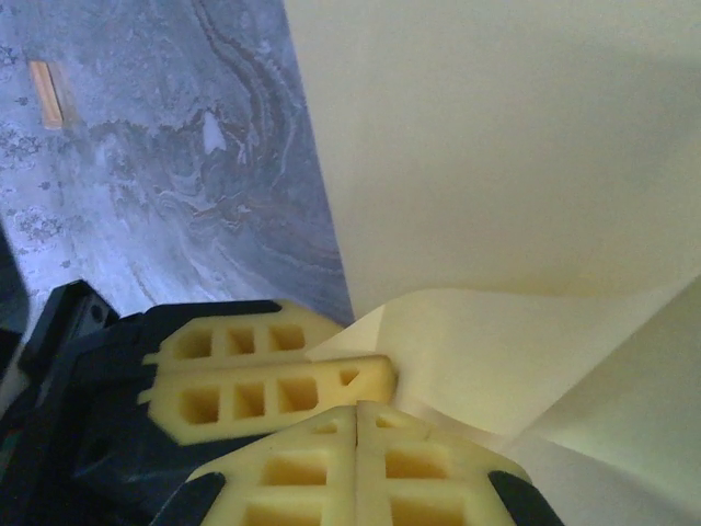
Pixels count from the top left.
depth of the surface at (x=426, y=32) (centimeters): 9.4
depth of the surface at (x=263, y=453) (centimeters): 7.0
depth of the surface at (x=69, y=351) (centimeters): 11.6
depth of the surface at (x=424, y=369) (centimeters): 10.5
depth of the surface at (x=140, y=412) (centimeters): 10.1
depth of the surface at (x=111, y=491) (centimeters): 9.6
